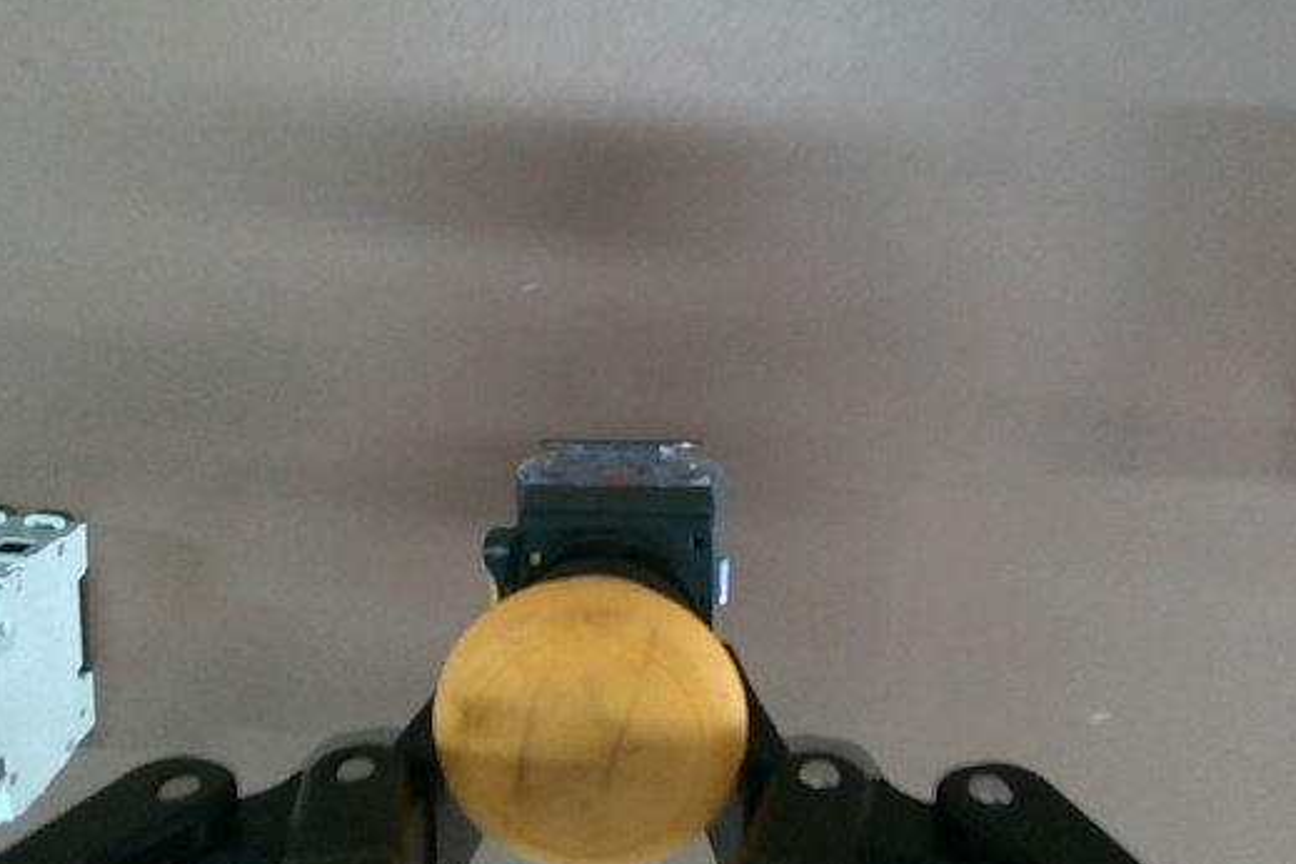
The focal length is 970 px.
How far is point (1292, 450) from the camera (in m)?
0.296
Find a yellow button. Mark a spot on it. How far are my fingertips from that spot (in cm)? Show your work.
Where the fingertips would meet: at (609, 697), depth ≈ 16.4 cm
Yellow button: at (593, 715), depth ≈ 11.9 cm
Forward = object depth - fingertip depth = 11.9 - 16.4 = -4.5 cm
Right of the fingertips ≈ 0.1 cm
Down from the fingertips ≈ -1.4 cm
Straight-line distance = sqrt(forward^2 + right^2 + down^2) = sqrt((-4.5)^2 + 0.1^2 + (-1.4)^2) = 4.7 cm
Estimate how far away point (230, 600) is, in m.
0.297
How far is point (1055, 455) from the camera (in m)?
0.294
